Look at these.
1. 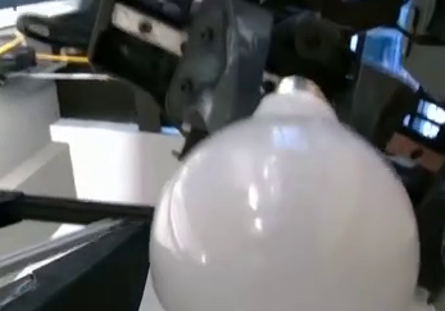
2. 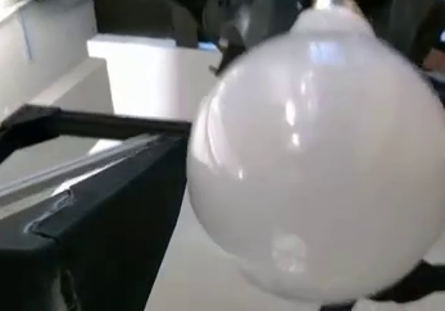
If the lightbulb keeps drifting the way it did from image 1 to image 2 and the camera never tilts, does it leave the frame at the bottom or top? Top.
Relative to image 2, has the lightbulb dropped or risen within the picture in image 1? Dropped.
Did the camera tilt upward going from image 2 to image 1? Yes.
